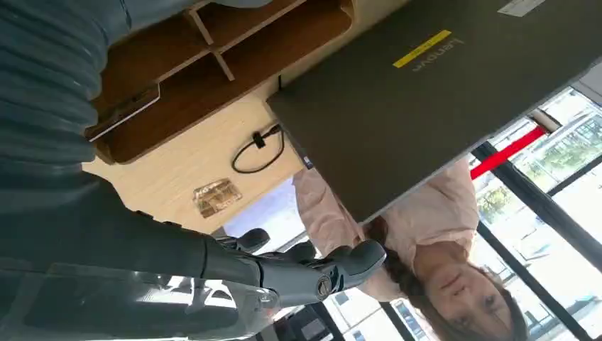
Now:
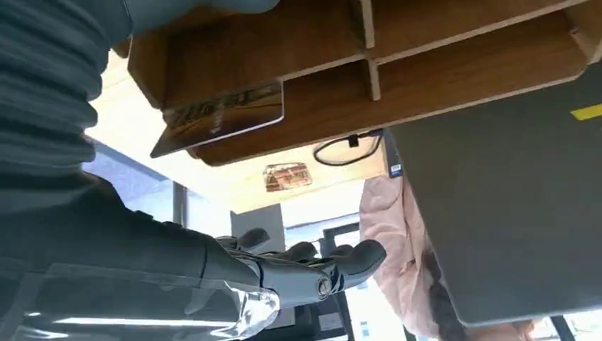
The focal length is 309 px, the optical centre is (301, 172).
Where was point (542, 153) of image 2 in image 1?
[382, 96]
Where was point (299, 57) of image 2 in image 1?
[166, 63]
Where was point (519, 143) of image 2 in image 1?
[367, 95]
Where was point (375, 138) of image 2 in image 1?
[279, 135]
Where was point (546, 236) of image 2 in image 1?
[395, 146]
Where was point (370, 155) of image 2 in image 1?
[281, 154]
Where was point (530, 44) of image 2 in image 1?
[320, 18]
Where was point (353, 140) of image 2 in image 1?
[259, 141]
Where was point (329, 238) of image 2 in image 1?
hidden
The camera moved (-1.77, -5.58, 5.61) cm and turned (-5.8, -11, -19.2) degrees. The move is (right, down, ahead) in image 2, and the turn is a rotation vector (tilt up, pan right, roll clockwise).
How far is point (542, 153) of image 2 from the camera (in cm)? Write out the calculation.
Same point in image 1: (382, 96)
Lens distortion: small
Corrected for the turn = (382, 96) rotated by (5.8, 11, 19.2) degrees = (481, 100)
Shift in x = 481 - 542 = -61 px
Pixels from centre = 481 - 301 = 180 px
Depth = (focal length * move right - pixels from centre * move ahead) / shift = (309 * (-1.77) - 180 * 5.61) / (-61) = (-546.93 - 1009.8) / (-61) = -1556.73 / (-61) = 25.5 cm
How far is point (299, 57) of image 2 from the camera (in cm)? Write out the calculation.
Same point in image 1: (166, 63)
Lens distortion: small
Corrected for the turn = (166, 63) rotated by (5.8, 11, 19.2) degrees = (274, 4)
Shift in y = 4 - 57 = -53 px
Pixels from centre = 4 - 172 = -168 px
Depth = (focal length * move down - pixels from centre * move ahead) / shift = (309 * (-5.58) - (-168) * 5.61) / (-53) = (-1724.22 - (-942.48)) / (-53) = -781.74 / (-53) = 14.7 cm
